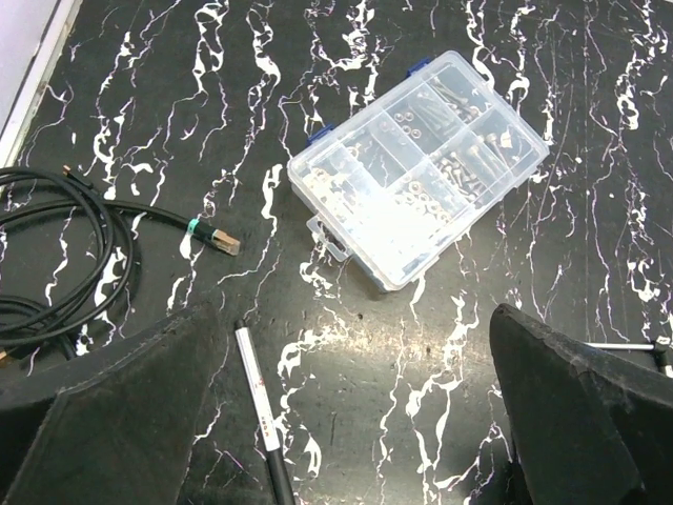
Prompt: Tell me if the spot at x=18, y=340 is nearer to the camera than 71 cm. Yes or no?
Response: Yes

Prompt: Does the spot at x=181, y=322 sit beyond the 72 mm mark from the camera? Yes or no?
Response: Yes

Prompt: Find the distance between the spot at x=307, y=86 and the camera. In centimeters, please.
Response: About 43.5 cm.

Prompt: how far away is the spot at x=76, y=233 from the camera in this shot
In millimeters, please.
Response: 367 mm, roughly.

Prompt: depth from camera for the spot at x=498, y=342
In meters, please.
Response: 0.138 m, roughly.

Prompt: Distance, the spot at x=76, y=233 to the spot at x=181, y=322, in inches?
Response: Approximately 11.6 in.

